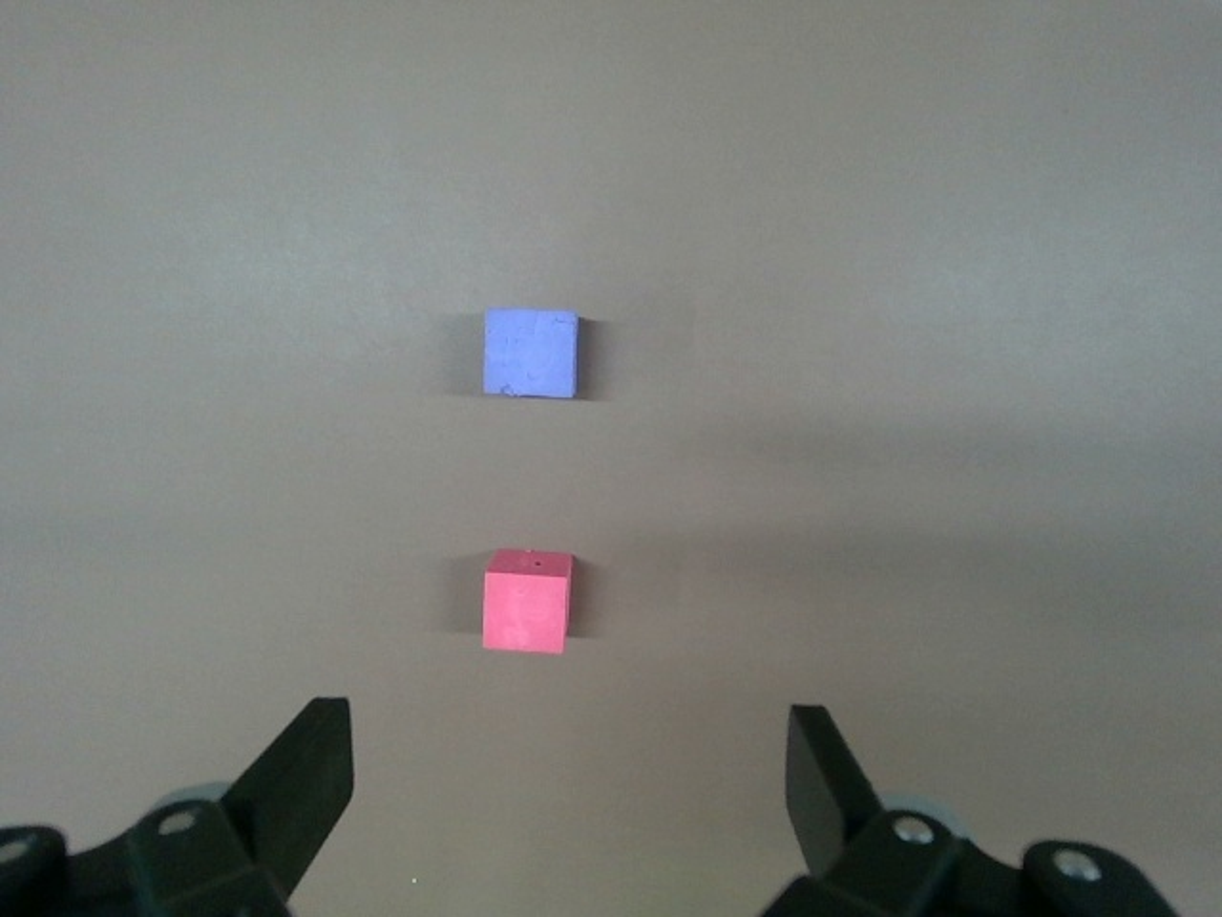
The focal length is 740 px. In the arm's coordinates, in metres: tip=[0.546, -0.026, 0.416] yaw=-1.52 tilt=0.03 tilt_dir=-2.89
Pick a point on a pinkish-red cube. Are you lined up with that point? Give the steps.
Pinkish-red cube: pixel (526, 602)
Spot straight below the gripper: (601, 482)
Gap right in the image ≈ -0.055 m
Gap up in the image ≈ -0.079 m
Image right, in the arm's axes = (cos(yaw), sin(yaw)) = (cos(-1.52), sin(-1.52)) = (0.051, -0.999)
Image up, in the arm's axes = (-sin(yaw), cos(yaw)) = (0.999, 0.051)
Move = gap right · image right + gap up · image up = -0.055 · (0.051, -0.999) + (-0.079) · (0.999, 0.051) = (-0.082, 0.051) m
New position = tip + move = (0.546, -0.026) + (-0.082, 0.051) = (0.464, 0.025) m
Distance to move = √((-0.082)² + 0.051²) = 0.097 m
Lined up (within 0.02 m)? 0.097 ≥ 0.02, so no
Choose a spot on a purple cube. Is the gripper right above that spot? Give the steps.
Purple cube: pixel (531, 354)
Spot straight below the gripper: (601, 482)
Gap right in the image ≈ -0.044 m
Gap up in the image ≈ 0.098 m
Image right, in the arm's axes = (cos(yaw), sin(yaw)) = (cos(-1.52), sin(-1.52)) = (0.051, -0.999)
Image up, in the arm's axes = (-sin(yaw), cos(yaw)) = (0.999, 0.051)
Move = gap right · image right + gap up · image up = -0.044 · (0.051, -0.999) + 0.098 · (0.999, 0.051) = (0.096, 0.049) m
New position = tip + move = (0.546, -0.026) + (0.096, 0.049) = (0.642, 0.023) m
Distance to move = √(0.096² + 0.049²) = 0.108 m
Lined up (within 0.02 m)? 0.108 ≥ 0.02, so no
